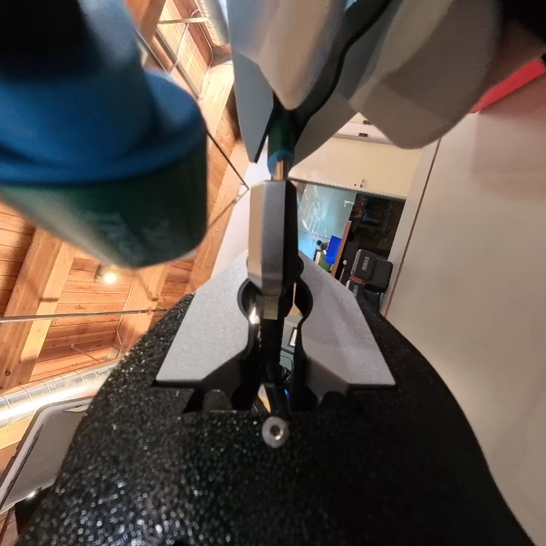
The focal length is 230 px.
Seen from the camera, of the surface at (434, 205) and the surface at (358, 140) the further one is the surface at (358, 140).
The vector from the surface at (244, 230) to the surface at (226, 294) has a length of 14.5 feet.
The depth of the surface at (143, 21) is 6.7 feet.
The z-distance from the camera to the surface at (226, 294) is 0.3 feet.
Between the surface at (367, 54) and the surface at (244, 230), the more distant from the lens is the surface at (244, 230).
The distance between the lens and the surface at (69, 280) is 8.0 feet.
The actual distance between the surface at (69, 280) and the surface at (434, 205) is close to 10.5 feet.
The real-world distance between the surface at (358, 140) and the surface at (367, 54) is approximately 16.1 feet.
